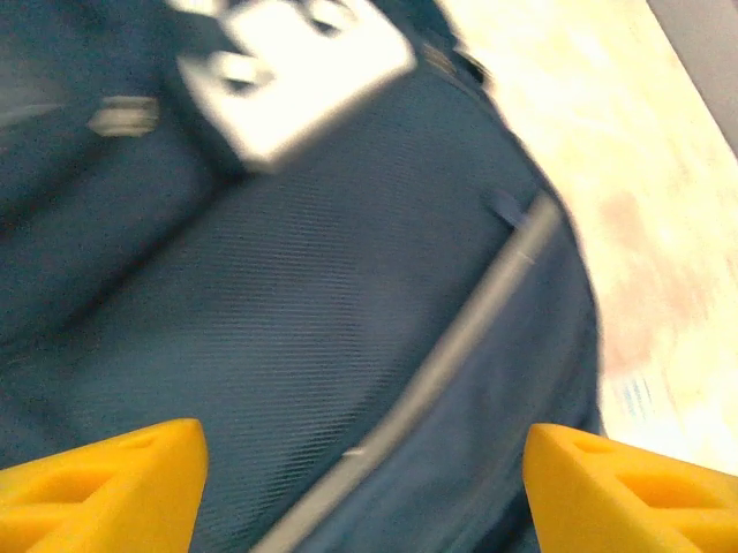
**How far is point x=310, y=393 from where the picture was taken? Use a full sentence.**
The range from the camera to point x=310, y=393 is 19.0 cm.

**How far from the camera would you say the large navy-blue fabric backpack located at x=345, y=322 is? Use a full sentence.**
The z-distance from the camera to the large navy-blue fabric backpack located at x=345, y=322 is 20.1 cm.

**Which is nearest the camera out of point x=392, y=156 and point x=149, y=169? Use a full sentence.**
Of point x=149, y=169 and point x=392, y=156, the one nearer the lens is point x=149, y=169.

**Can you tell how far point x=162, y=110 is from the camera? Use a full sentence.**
In camera coordinates, point x=162, y=110 has a depth of 19.3 cm.

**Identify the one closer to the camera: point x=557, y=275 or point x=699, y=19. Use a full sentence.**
Between point x=557, y=275 and point x=699, y=19, the lens is nearest to point x=557, y=275.

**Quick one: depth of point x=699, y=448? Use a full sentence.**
The camera sees point x=699, y=448 at a depth of 35.4 cm.

